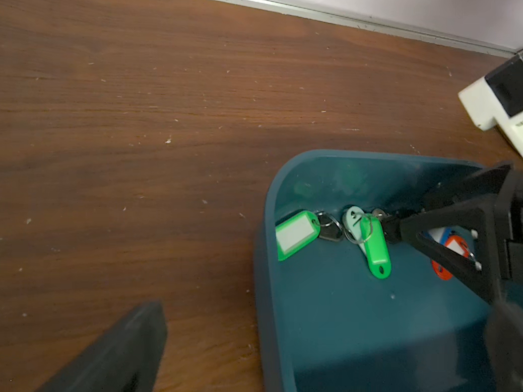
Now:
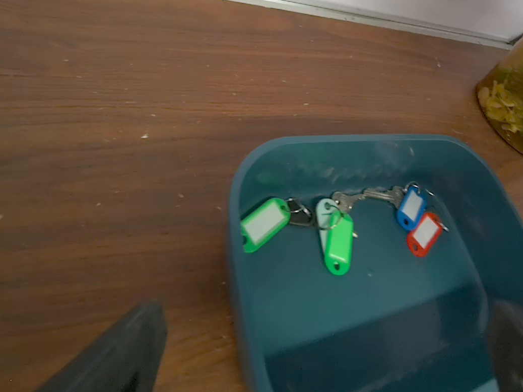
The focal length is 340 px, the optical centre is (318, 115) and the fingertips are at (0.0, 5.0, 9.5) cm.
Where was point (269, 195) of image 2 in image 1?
[301, 207]
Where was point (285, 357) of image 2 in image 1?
[315, 371]
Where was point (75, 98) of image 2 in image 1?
[99, 101]
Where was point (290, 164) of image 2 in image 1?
[322, 177]
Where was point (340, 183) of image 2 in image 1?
[371, 198]
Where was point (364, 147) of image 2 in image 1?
[394, 165]
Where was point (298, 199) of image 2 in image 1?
[329, 213]
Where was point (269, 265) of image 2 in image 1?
[299, 277]
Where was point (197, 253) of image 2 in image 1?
[222, 260]
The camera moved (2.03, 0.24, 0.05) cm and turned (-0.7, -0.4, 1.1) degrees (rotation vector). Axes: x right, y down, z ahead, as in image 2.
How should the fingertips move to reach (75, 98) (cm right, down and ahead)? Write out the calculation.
In image 1: (99, 101)
Lens distortion: small
Without the rotation = (99, 101) rotated by (0.7, 0.4, -1.1) degrees = (102, 101)
Disparity in x = 102 - 75 = 27 px
Pixels from centre = 102 - 318 = -216 px
Depth = (focal length * move right - pixels from centre * move ahead) / disparity = (340 * 2.03 - (-216) * 0.05) / 27 = (690.2 - (-10.8)) / 27 = 701 / 27 = 26.0 cm
Right of the camera = (x - centre x) * depth / focal length = (75 - 318) * 26.0 / 340 = -18.6 cm
Down from the camera = (y - centre y) * depth / focal length = (98 - 115) * 26.0 / 340 = -1.3 cm
Offset = (right, down, depth) - fingertips = (-18.6, -1.3, 26.0) - (0.0, 5.0, 9.5) = (-18.6, -6.3, 16.5) cm
Between the fingers? no
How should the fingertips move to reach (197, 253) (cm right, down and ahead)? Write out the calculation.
In image 1: (222, 260)
Lens distortion: small
Without the rotation = (222, 260) rotated by (0.7, 0.4, -1.1) degrees = (228, 257)
Disparity in x = 228 - 197 = 31 px
Pixels from centre = 228 - 318 = -90 px
Depth = (focal length * move right - pixels from centre * move ahead) / disparity = (340 * 2.03 - (-90) * 0.05) / 31 = (690.2 - (-4.5)) / 31 = 694.7 / 31 = 22.4 cm
Right of the camera: about -8.0 cm
Down from the camera: about 8.5 cm
Offset = (right, down, depth) - fingertips = (-8.0, 8.5, 22.4) - (0.0, 5.0, 9.5) = (-8.0, 3.5, 12.9) cm
Between the fingers? no
